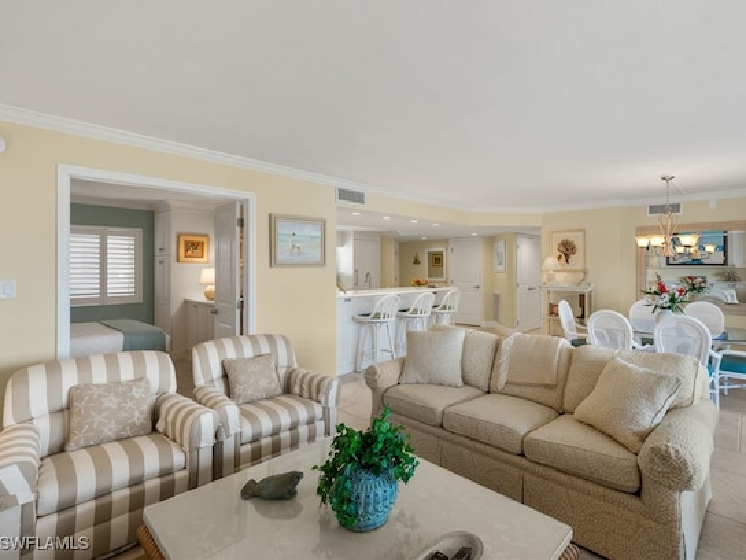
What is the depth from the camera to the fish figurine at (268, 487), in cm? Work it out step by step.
Edges: (240, 493), (301, 480)
True size across the line of sight ≈ 27.4 cm
Size in the image = sqrt((301 - 240)^2 + (493 - 480)^2) = 62 px
Focal length ≈ 410 px
Distance from the camera = focal length * true size / size in the image = 410 * 27.4 / 62 = 181.2 cm
